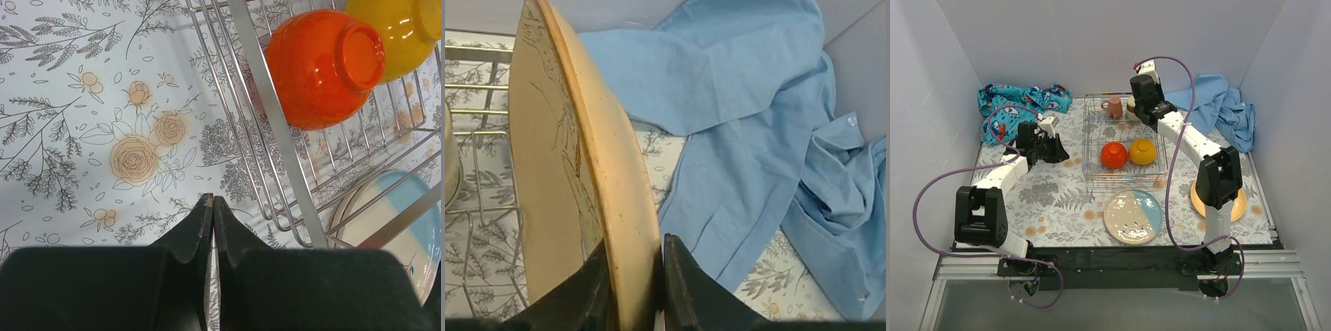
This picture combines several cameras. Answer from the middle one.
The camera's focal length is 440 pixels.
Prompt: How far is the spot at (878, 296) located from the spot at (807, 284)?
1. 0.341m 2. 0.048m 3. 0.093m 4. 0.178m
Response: 3

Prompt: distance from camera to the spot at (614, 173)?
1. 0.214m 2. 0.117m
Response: 2

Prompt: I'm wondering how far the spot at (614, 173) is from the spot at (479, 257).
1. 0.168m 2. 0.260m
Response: 2

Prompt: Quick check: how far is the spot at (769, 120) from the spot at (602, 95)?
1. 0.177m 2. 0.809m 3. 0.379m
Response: 3

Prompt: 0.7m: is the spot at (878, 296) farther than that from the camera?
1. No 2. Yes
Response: 1

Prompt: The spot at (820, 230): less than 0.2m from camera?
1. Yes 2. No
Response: 2

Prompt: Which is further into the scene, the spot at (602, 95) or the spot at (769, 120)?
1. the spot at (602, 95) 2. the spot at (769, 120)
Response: 2

